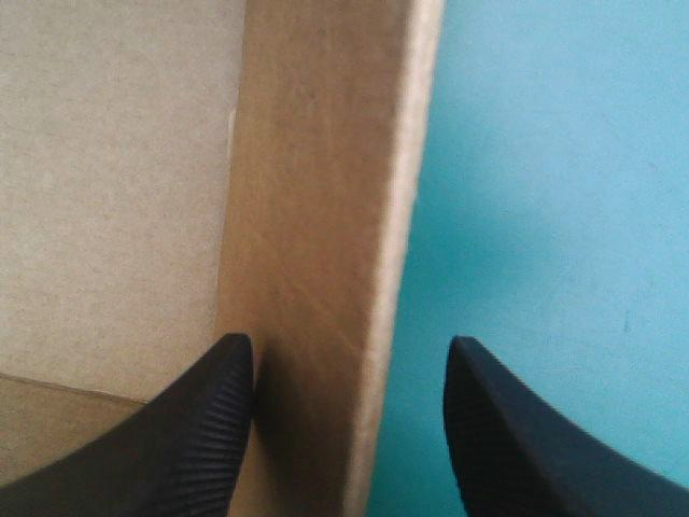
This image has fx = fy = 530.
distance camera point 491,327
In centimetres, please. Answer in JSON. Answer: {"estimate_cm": 18.1}
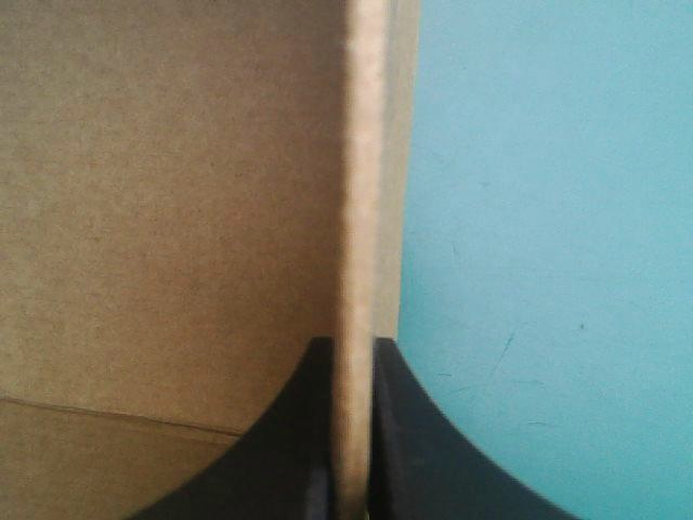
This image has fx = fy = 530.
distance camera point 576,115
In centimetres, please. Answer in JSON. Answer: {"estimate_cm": 28.3}
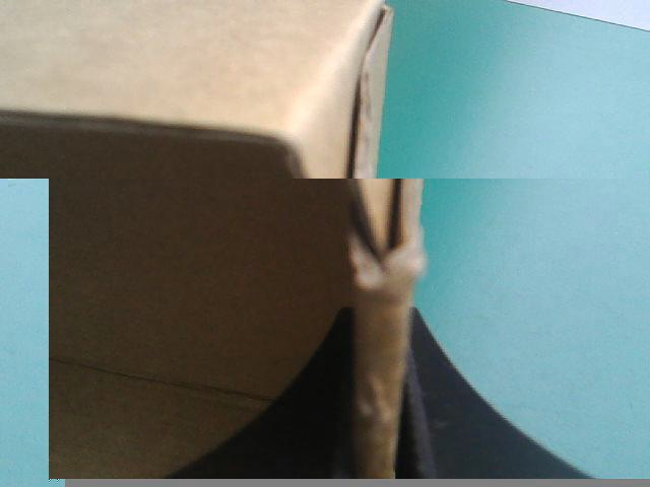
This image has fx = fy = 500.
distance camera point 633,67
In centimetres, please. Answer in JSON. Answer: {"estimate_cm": 40.9}
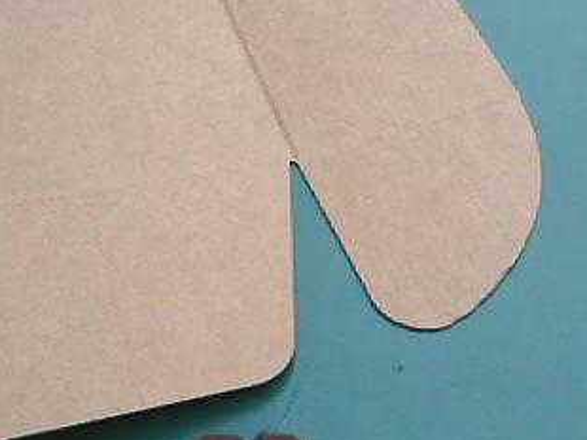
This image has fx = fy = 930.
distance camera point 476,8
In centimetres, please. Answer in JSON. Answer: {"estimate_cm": 44.7}
